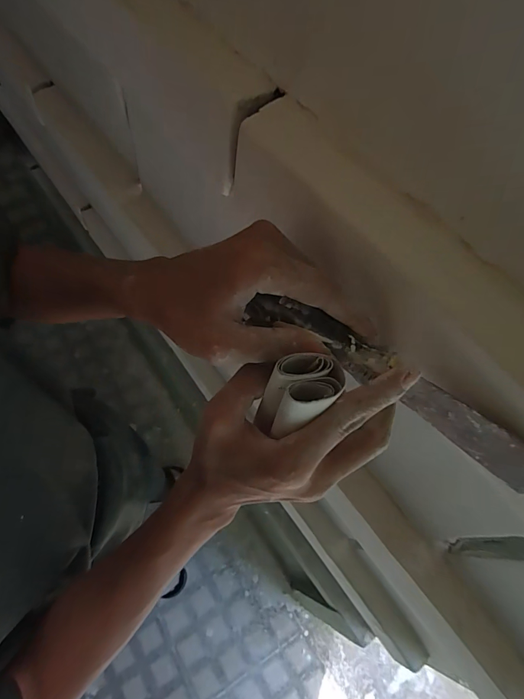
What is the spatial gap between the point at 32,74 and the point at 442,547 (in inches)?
39.44

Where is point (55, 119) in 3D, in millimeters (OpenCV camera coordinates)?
(-388, -425, 682)

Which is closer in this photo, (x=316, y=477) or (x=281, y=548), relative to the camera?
(x=316, y=477)

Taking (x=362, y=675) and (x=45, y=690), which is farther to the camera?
(x=362, y=675)

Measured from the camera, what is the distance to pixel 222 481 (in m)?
0.245

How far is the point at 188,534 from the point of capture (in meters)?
0.268

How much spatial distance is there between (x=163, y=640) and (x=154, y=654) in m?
0.047

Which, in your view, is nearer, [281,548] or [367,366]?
[367,366]

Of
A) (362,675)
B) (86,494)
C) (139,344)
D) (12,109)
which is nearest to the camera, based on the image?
(86,494)

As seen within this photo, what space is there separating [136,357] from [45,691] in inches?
54.39

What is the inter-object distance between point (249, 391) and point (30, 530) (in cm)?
22.1

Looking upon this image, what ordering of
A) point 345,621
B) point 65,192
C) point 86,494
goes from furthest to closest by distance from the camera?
1. point 65,192
2. point 345,621
3. point 86,494

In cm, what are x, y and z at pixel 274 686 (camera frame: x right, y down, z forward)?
(3.4, 108.2, 117.2)

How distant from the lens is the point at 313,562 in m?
0.860

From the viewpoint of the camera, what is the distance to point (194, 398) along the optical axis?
1.081 metres

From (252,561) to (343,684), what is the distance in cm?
45.6

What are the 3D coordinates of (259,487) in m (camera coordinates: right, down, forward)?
(-0.003, 0.086, 0.229)

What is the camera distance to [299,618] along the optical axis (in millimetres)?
1256

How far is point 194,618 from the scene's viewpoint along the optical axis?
1230 mm

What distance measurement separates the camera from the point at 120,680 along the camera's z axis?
112.6cm

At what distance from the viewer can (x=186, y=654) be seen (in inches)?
46.28

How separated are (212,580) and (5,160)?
1.653 m

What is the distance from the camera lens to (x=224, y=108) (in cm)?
34.1
